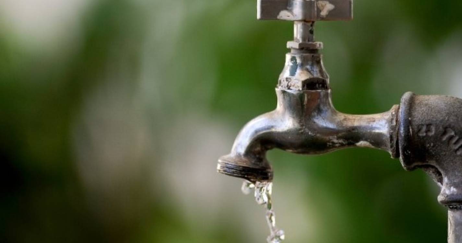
[INFO] camera-to-hexagonal nut at <305, 45> distance (millimetres): 509
[INFO] pixel <295, 107> distance from viewpoint (millimetres): 513
[INFO] estimated depth of pixel <320, 133> (millimetres): 515
[INFO] pixel <238, 172> observed depth (millimetres): 519
[INFO] point-to-point distance pixel <295, 107>–the hexagonal nut at <305, 45> (millimetres): 30
[INFO] pixel <320, 133> distance from pixel <238, 172> (millimetres): 44
[INFO] pixel <238, 164> depth (millimetres): 520
